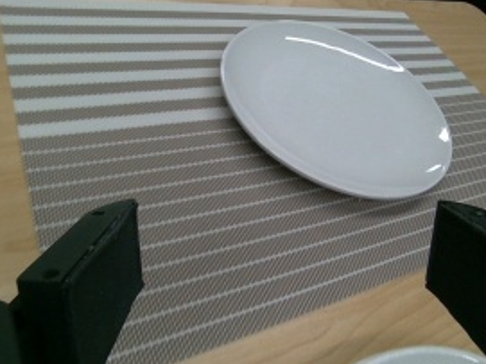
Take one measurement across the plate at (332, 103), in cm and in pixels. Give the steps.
Actual span ≈ 19.8 cm
Edge pixels: (229, 45), (444, 174)
Apparent span = √((444 − 229)² + (174 − 45)²) = 251 px
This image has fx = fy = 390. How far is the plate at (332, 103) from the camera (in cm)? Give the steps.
Distance = focal length × actual span ÷ apparent span = 390 × 19.8 ÷ 251 = 30.8 cm
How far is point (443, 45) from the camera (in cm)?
47.2
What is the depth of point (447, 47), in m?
0.472
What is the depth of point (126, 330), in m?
0.187
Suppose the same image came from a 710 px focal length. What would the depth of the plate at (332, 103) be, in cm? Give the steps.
Distance = focal length × actual span ÷ apparent span = 710 × 19.8 ÷ 251 = 56.0 cm
